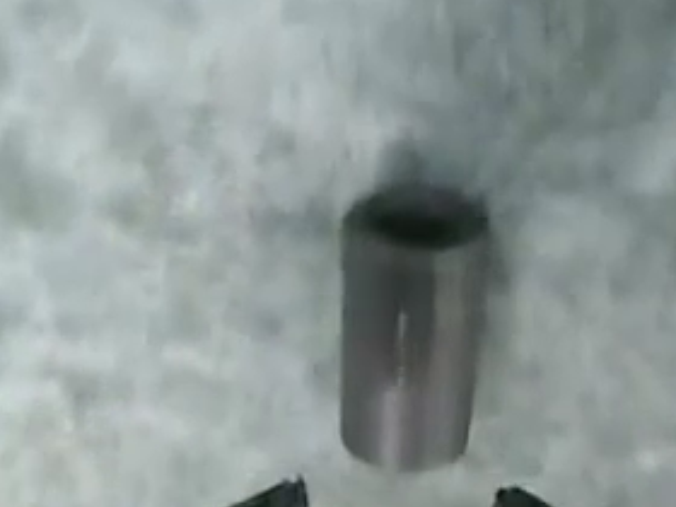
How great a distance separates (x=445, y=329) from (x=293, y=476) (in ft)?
0.14

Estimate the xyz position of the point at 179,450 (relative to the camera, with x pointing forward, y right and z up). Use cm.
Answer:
(16.5, -2.4, -3.0)

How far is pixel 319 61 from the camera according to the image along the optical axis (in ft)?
0.43

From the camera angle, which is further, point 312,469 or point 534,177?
point 312,469

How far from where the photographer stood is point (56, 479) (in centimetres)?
17.0

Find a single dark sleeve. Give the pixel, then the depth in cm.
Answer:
(416, 327), 13.5 cm

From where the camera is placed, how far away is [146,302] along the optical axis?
0.15 metres

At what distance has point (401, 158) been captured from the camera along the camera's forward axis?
137mm

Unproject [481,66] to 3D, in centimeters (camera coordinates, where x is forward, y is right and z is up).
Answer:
(13.0, 1.7, 2.2)

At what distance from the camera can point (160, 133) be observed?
0.14m

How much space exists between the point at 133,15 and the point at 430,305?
0.160 feet

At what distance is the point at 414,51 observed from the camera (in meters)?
0.13

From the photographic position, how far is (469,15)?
12.7 centimetres

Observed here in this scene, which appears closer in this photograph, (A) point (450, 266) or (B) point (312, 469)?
(A) point (450, 266)

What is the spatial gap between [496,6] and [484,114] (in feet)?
0.04

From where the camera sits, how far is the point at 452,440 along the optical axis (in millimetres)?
146

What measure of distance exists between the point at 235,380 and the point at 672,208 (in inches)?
2.57

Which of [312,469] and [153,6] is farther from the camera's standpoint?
[312,469]
